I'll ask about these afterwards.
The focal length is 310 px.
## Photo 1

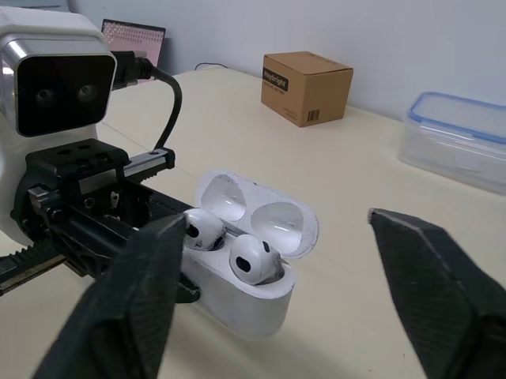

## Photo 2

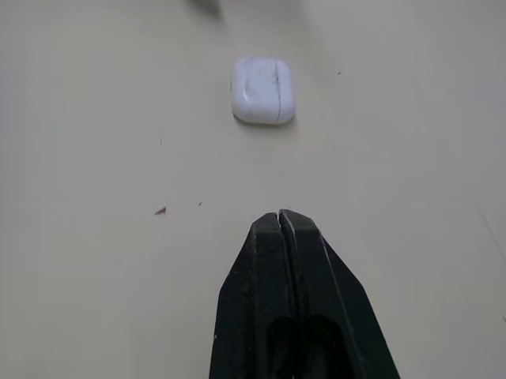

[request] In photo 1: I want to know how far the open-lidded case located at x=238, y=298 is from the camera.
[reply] It's roughly 9.9 centimetres from the lens.
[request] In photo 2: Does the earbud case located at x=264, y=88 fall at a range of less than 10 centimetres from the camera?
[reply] No.
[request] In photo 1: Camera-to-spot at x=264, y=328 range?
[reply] Its depth is about 10.4 centimetres.
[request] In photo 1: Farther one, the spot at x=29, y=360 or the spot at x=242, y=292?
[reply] It would be the spot at x=29, y=360.
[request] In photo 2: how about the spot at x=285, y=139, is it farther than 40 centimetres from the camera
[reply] No.
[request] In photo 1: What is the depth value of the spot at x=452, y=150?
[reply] The spot at x=452, y=150 sits about 41.5 centimetres away.
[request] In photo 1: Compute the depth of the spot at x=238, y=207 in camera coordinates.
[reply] 12.1 centimetres, roughly.
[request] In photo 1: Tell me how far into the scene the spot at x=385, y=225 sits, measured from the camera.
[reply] Depth: 9.2 centimetres.
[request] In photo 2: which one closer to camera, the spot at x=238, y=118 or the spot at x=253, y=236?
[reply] Looks like the spot at x=253, y=236.
